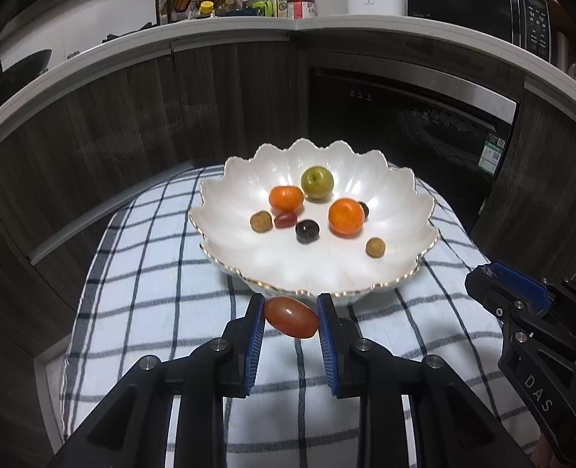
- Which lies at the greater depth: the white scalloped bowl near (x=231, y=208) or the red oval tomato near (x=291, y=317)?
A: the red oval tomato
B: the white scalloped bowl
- B
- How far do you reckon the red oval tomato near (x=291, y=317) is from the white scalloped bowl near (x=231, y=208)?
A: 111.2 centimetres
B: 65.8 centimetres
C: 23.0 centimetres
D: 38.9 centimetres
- C
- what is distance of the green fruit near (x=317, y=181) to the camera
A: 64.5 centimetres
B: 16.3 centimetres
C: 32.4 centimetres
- C
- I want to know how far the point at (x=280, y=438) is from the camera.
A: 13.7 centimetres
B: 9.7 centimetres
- A
